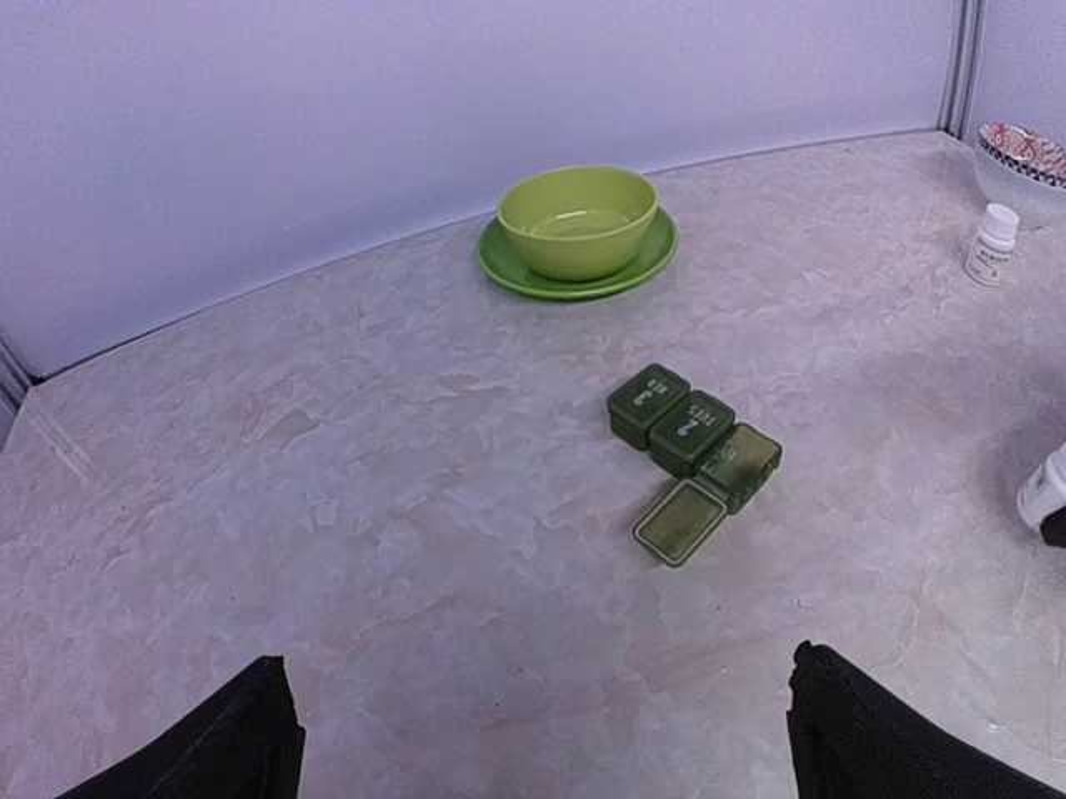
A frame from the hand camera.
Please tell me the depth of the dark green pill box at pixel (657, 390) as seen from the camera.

Approx. 0.300 m

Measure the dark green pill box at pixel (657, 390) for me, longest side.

Approx. 0.043 m

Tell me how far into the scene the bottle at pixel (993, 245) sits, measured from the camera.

Approx. 0.336 m

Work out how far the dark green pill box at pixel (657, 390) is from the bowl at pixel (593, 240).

Approx. 0.112 m

